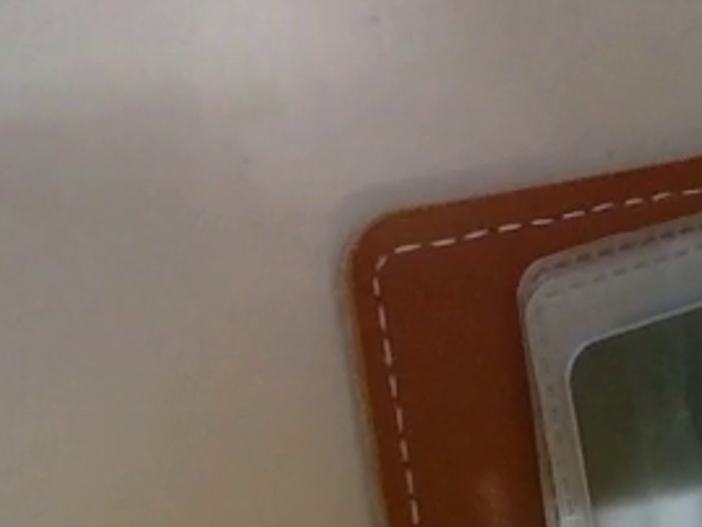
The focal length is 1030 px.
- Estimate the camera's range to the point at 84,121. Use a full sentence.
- The distance between the lens and the point at 84,121 is 79 millimeters.
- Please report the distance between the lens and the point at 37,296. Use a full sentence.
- The point at 37,296 has a depth from the camera of 80 millimeters.
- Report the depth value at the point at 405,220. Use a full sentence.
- The camera is separated from the point at 405,220 by 87 millimeters.
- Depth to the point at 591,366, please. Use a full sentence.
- In this image, the depth of the point at 591,366 is roughly 91 millimeters.
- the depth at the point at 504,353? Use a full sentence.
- The point at 504,353 sits 89 millimeters from the camera.
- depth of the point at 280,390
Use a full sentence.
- The range from the camera to the point at 280,390 is 87 millimeters.
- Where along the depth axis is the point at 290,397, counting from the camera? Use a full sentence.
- In camera coordinates, the point at 290,397 has a depth of 87 millimeters.
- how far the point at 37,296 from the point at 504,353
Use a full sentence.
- The 3D distance between the point at 37,296 and the point at 504,353 comes to 39 millimeters.
